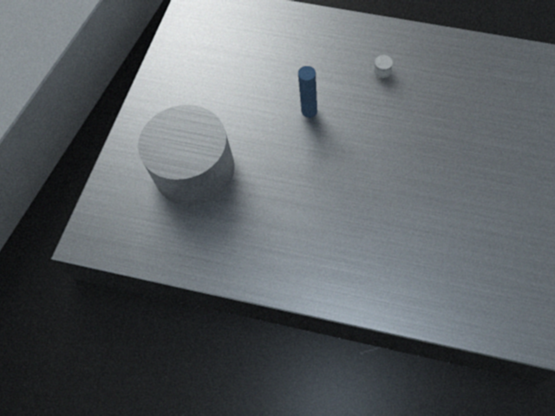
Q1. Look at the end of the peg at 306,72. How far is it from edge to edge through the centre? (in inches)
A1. approx. 0.3 inches

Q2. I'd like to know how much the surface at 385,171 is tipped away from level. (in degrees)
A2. approx. 0°

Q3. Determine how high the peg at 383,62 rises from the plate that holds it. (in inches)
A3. approx. 0.3 inches

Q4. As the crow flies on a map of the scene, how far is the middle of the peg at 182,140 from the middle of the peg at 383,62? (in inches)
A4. approx. 4.2 inches

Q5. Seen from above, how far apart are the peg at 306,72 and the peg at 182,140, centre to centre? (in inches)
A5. approx. 2.5 inches

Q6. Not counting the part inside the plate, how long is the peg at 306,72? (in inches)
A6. approx. 1.1 inches

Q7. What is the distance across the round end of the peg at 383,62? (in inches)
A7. approx. 0.3 inches

